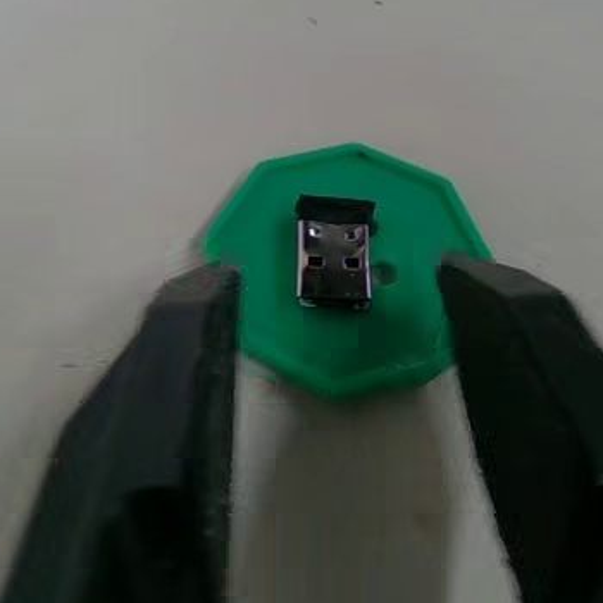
<question>Grasp planning: width of the tiny dark receiver? Answer in a sentence.</question>
<answer>It's about 0.012 meters across.</answer>
<question>How much distance separates the camera from the tiny dark receiver? Tell me briefly.</question>
<answer>Roughly 0.117 meters.</answer>
<question>In three-dimensional space, how far apart are the green disc @ (341,355) and the tiny dark receiver @ (335,226)? Answer in a sentence.</question>
<answer>They're about 0.023 meters apart.</answer>
<question>Tell me the distance between the camera and the green disc. Tell me briefly.</question>
<answer>Estimated at 0.106 meters.</answer>
